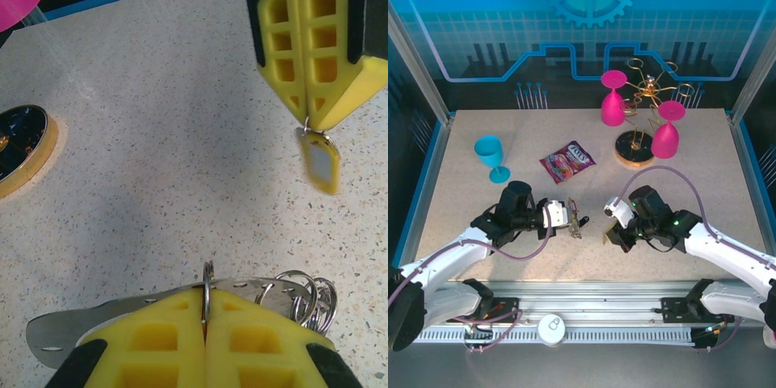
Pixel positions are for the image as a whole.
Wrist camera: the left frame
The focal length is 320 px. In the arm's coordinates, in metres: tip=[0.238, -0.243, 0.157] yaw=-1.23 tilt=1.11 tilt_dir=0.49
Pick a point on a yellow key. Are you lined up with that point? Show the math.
Yellow key: at (321, 163)
Where the gripper would land if lowered straight down: (272, 367)
Error right in the image ≈ 0.047 m
Error up in the image ≈ 0.072 m
Image right, in the arm's axes = (cos(yaw), sin(yaw)) = (cos(-1.23), sin(-1.23)) = (0.334, -0.942)
Image up, in the arm's axes = (-sin(yaw), cos(yaw)) = (0.942, 0.334)
Move = error right × image right + error up × image up = 0.047 × (0.334, -0.942) + 0.072 × (0.942, 0.334) = (0.084, -0.020) m
New position = tip + move = (0.238, -0.243) + (0.084, -0.020) = (0.322, -0.263) m
Length of the move = √(0.084² + (-0.020)²) = 0.086 m
Lined up (within 0.02 m)? 0.086 ≥ 0.02, so no
